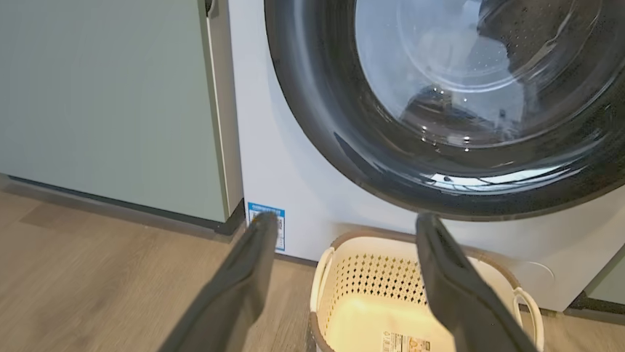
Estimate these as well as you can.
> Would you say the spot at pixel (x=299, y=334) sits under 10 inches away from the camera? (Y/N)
N
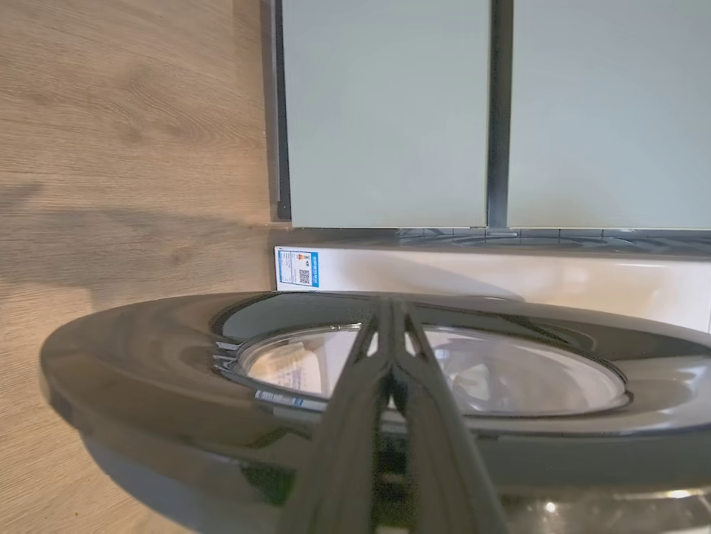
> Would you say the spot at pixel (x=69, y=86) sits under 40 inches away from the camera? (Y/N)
Y
